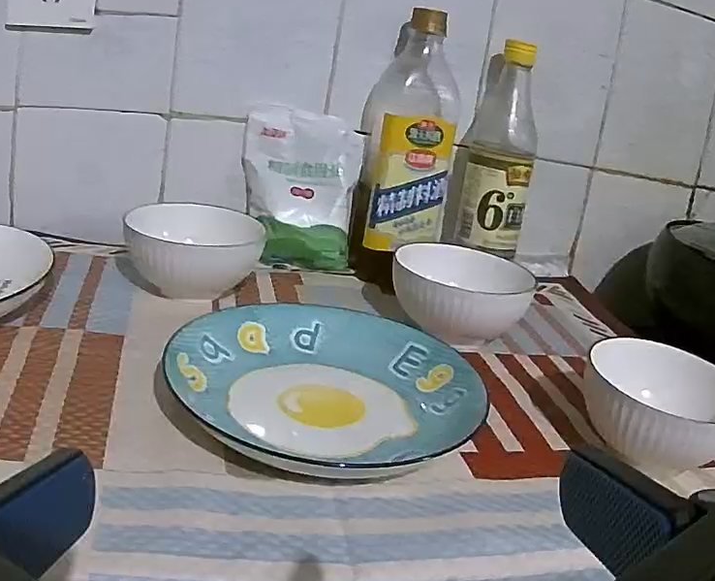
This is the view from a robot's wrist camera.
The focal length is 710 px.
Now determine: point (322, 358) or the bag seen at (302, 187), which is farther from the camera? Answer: bag seen at (302, 187)
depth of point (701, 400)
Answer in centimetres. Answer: 46.8
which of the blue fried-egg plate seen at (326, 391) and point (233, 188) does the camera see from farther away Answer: point (233, 188)
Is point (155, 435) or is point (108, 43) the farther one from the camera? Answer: point (108, 43)
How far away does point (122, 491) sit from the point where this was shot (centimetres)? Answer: 34.4
